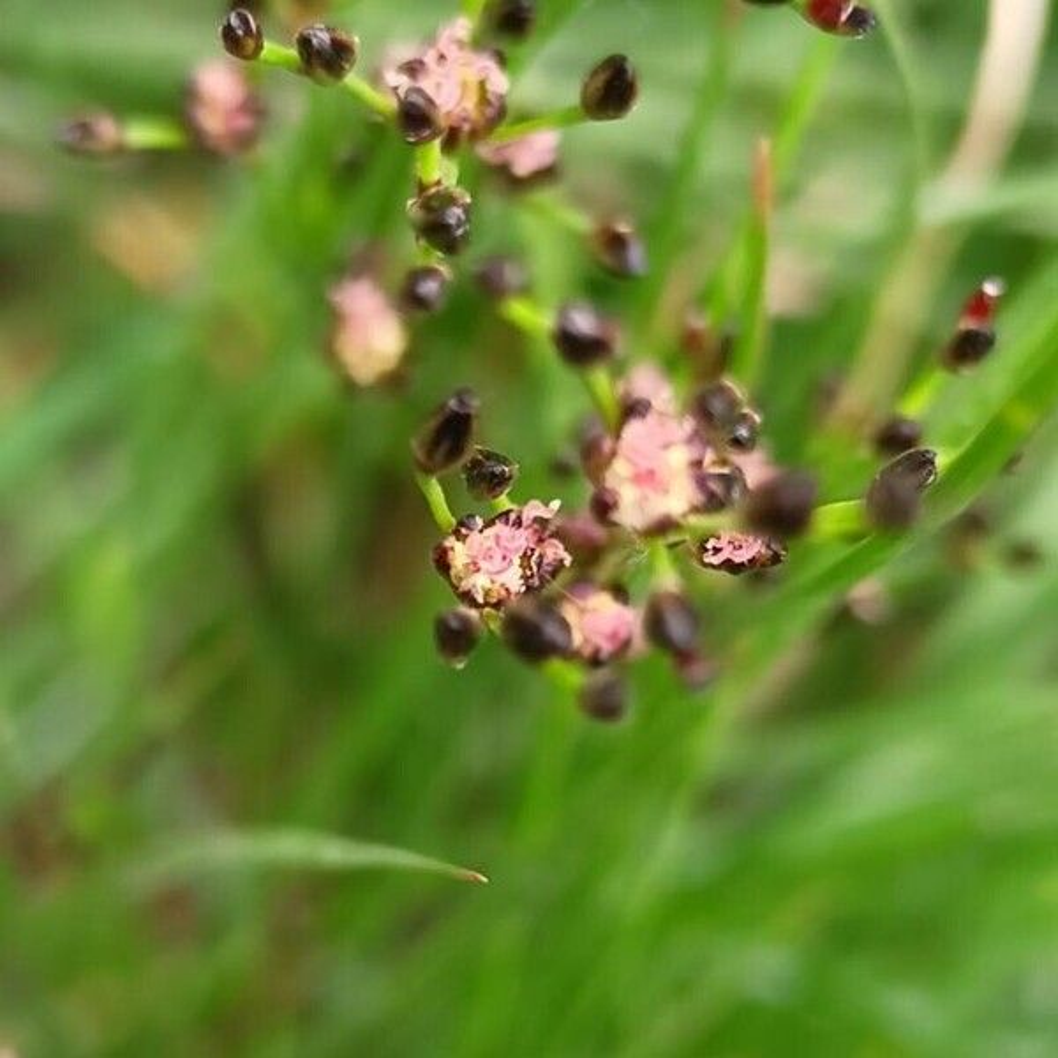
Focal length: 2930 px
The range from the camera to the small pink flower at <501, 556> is 9.5cm.
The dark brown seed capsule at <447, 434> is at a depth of 9.9cm.
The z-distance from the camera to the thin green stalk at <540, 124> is 10.5cm.
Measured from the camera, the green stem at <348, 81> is 10.2cm away.
